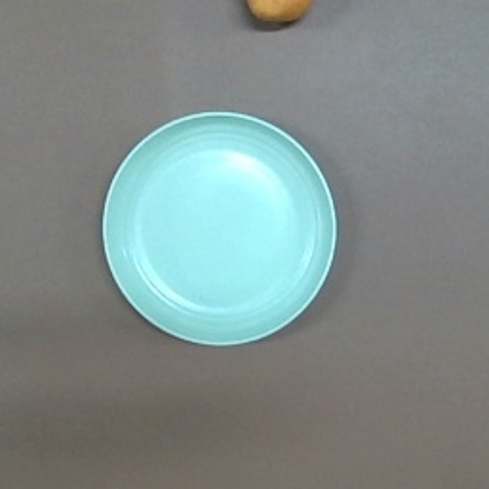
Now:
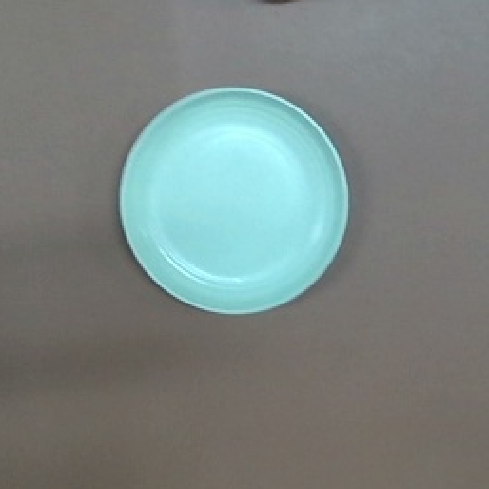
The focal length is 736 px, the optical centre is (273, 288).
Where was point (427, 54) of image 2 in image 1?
[419, 83]
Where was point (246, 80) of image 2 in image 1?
[235, 107]
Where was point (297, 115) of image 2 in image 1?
[285, 140]
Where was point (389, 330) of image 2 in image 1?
[380, 368]
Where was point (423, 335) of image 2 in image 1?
[416, 375]
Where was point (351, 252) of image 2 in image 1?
[340, 284]
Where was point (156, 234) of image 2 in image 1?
[139, 261]
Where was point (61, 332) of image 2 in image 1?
[40, 360]
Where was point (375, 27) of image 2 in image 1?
[367, 56]
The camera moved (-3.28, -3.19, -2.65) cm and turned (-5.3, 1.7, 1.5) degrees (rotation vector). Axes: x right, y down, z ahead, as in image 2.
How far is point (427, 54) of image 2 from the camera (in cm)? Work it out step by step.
In image 1: (419, 83)
Lens distortion: small
With the camera's turn undone = (419, 83) rotated by (5.3, -1.7, -1.5) degrees = (394, 5)
Shift in y = 5 - 54 = -49 px
Pixels from centre = 5 - 288 = -283 px
Depth = (focal length · move down - pixels from centre · move ahead) / shift = (736 · (-3.19) - (-283) · (-2.65)) / (-49) = (-2347.84 - 749.95) / (-49) = -3097.79 / (-49) = 63.2 cm
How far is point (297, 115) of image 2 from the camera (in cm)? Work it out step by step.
In image 1: (285, 140)
Lens distortion: small
With the camera's turn undone = (285, 140) rotated by (5.3, -1.7, -1.5) degrees = (258, 68)
Shift in y = 68 - 115 = -47 px
Pixels from centre = 68 - 288 = -220 px
Depth = (focal length · move down - pixels from centre · move ahead) / shift = (736 · (-3.19) - (-220) · (-2.65)) / (-47) = (-2347.84 - 583) / (-47) = -2930.84 / (-47) = 62.4 cm
